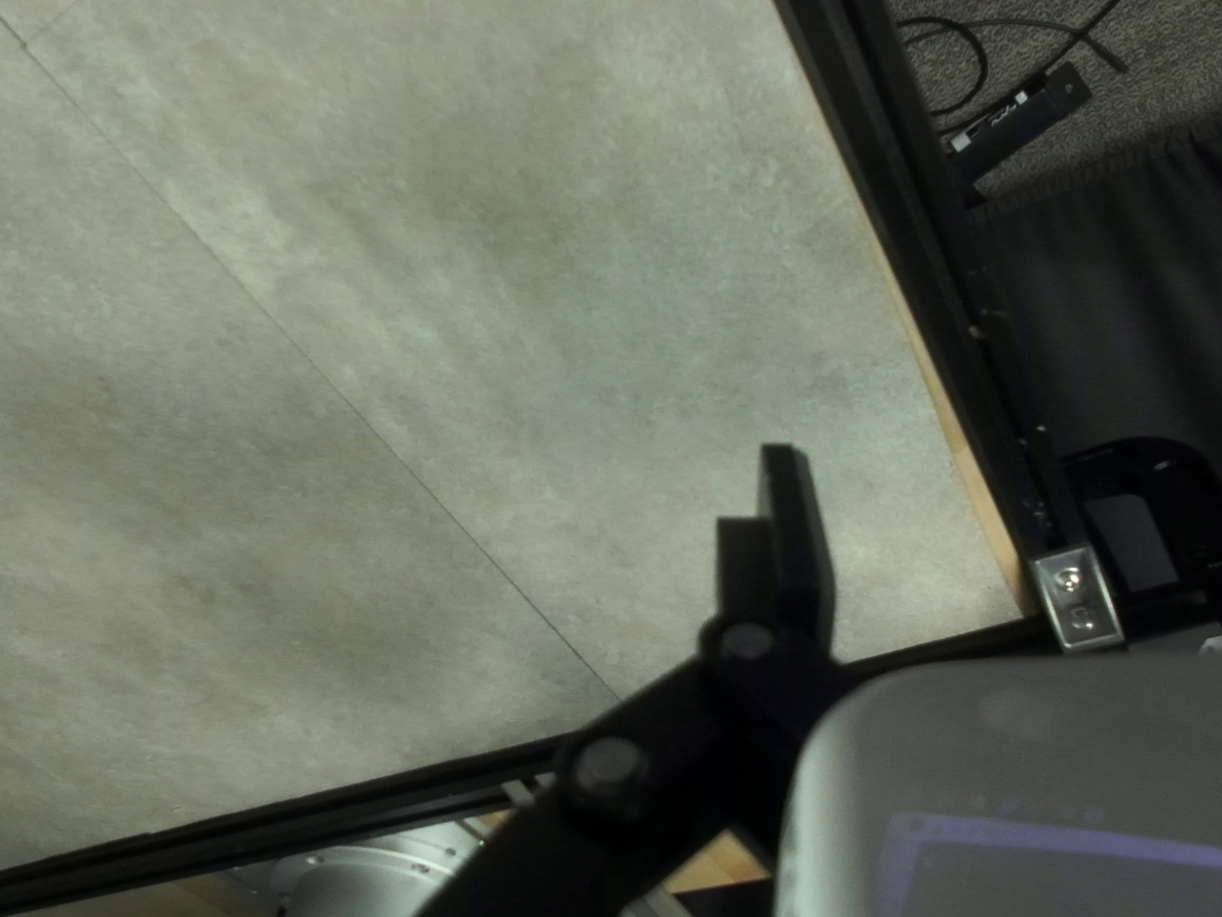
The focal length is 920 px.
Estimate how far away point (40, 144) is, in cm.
23.8
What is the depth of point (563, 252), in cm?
24.3
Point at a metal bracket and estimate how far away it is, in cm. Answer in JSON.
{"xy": [1070, 581], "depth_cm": 28.9}
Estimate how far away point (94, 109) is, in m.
0.230
